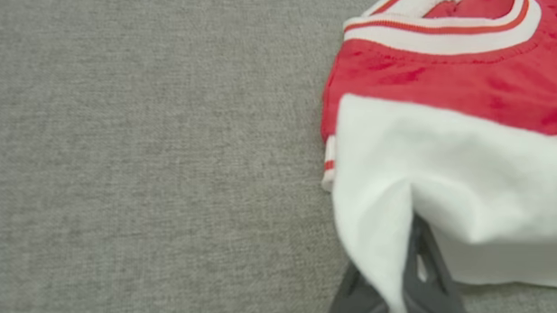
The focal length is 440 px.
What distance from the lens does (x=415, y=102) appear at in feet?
0.52

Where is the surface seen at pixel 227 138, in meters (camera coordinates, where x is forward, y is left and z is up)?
(0.153, 0.016, 0.006)

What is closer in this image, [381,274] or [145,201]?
[381,274]

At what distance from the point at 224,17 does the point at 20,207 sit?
0.366 feet

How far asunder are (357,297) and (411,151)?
36 mm

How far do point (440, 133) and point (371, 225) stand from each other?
0.090 feet

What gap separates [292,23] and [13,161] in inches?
4.60

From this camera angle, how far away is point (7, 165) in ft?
0.47

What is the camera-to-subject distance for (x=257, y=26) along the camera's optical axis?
0.20 m

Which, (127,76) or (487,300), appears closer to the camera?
(487,300)

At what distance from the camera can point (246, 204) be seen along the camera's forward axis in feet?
0.44

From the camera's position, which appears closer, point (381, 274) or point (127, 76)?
point (381, 274)

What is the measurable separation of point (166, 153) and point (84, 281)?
1.78 inches

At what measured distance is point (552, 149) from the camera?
9.2 centimetres

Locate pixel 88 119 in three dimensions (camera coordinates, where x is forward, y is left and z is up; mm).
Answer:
(157, 58, 11)

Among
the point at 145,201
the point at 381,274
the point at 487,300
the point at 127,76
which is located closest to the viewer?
the point at 381,274

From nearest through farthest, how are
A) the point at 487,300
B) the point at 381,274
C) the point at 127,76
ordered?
the point at 381,274 < the point at 487,300 < the point at 127,76

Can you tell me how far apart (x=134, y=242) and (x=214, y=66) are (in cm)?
7.8

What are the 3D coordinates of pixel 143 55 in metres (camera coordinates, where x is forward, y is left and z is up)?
(0.183, 0.048, 0.037)

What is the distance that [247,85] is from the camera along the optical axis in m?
0.17

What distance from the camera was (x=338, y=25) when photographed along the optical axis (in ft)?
0.68

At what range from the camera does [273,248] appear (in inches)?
4.91

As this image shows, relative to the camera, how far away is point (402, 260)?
7.9cm
